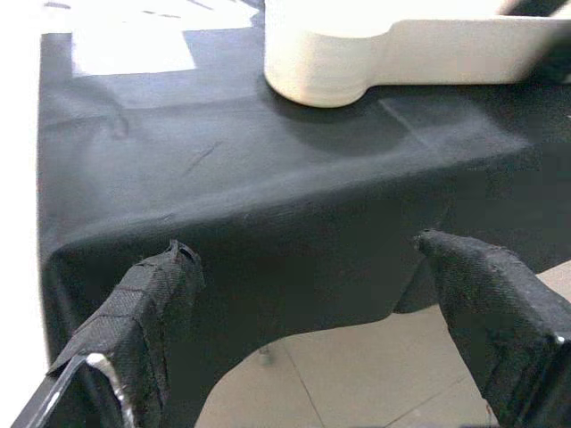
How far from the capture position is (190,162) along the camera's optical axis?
235 mm

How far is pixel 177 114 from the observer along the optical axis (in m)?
0.27

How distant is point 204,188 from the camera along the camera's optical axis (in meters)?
0.22

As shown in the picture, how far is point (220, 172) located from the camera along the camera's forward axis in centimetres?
23.4

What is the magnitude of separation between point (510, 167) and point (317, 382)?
66.6 centimetres

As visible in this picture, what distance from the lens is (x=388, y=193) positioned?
258 millimetres

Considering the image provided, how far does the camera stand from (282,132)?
0.27 metres

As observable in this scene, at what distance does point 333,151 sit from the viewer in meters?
0.27

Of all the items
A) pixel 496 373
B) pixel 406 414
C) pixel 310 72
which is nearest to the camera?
pixel 496 373

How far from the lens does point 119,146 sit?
0.23m

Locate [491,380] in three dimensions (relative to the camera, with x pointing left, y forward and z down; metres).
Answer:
(-0.041, 0.074, 0.034)

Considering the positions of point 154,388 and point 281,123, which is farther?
point 281,123

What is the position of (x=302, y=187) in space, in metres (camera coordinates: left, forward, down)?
(-0.008, 0.237, -0.018)

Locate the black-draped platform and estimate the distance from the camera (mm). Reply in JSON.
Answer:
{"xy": [223, 195], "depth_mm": 221}

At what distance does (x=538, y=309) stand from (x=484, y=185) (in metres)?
0.27

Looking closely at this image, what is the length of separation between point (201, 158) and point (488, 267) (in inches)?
7.77

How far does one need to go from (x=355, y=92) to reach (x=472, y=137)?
0.346ft

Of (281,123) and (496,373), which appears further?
(281,123)
